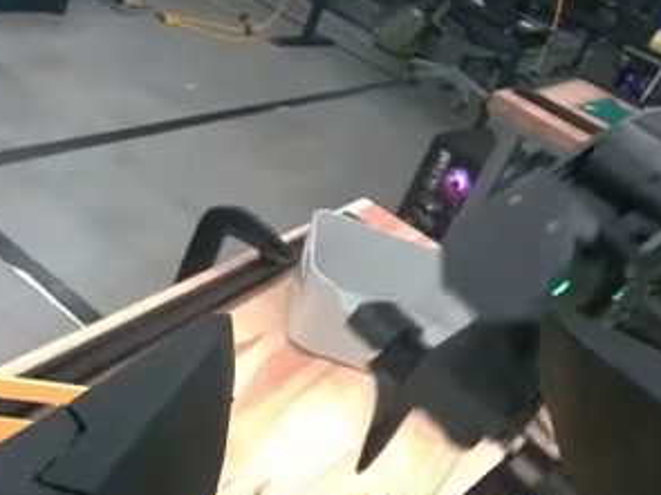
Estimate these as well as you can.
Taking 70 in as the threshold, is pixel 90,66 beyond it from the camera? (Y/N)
Y

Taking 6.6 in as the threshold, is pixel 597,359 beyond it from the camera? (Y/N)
N

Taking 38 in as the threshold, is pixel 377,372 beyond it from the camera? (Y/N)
N

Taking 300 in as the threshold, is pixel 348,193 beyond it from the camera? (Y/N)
N

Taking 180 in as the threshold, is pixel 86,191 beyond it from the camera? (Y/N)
N

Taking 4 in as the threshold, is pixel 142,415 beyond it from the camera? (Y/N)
N

